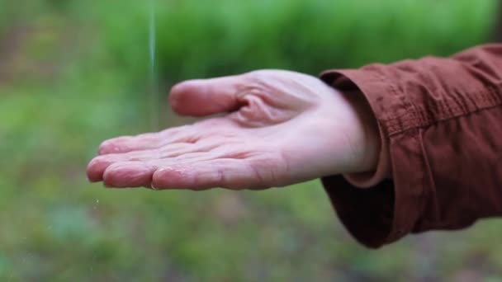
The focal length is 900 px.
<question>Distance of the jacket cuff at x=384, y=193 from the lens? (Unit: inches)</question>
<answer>23.9 inches.</answer>
